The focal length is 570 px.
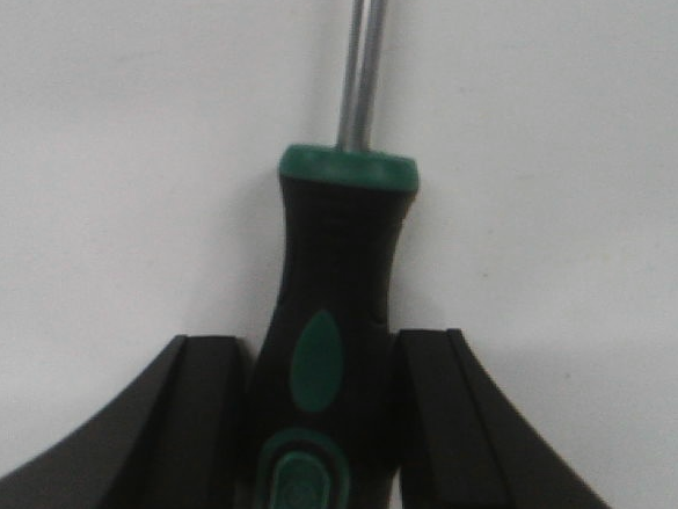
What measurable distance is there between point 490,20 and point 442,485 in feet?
0.318

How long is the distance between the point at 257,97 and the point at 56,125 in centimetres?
4.9

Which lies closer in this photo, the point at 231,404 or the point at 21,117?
the point at 231,404

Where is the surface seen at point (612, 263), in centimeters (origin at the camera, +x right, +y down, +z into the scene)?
(5.9, 0.2, 12.7)

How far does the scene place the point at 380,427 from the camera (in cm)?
9.8

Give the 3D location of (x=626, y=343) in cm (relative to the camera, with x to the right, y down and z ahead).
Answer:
(6.1, 1.9, 12.5)

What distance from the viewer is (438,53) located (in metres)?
0.120

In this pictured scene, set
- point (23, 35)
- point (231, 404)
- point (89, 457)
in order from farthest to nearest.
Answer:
point (23, 35)
point (231, 404)
point (89, 457)

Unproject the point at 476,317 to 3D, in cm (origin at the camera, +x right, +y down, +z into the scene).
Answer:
(2.9, 1.3, 12.1)

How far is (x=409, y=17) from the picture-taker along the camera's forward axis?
0.378 feet

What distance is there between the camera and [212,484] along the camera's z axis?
3.05 inches

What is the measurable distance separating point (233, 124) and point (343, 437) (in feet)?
0.227

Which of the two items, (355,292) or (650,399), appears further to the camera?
(650,399)

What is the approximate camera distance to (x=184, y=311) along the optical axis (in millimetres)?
121

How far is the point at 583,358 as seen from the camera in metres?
0.125

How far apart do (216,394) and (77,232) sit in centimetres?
5.8

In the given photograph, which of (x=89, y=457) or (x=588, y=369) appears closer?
(x=89, y=457)

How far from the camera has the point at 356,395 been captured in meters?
0.097

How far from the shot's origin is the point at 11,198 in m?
0.121

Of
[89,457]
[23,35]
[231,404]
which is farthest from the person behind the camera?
[23,35]

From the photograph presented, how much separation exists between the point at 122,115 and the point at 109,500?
0.314 ft

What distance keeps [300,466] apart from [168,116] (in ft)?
0.285

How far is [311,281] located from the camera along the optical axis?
0.322ft
